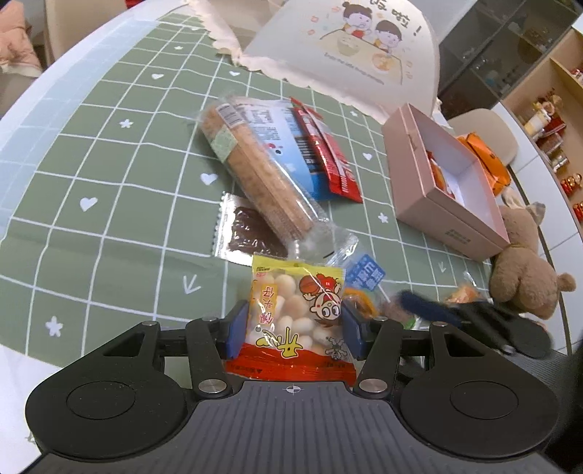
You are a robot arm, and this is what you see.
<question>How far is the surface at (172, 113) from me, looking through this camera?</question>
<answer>9.7 inches.</answer>
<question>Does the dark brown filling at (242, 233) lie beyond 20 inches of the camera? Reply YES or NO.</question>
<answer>NO.</answer>
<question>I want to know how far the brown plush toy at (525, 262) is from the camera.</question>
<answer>12.4 inches.</answer>
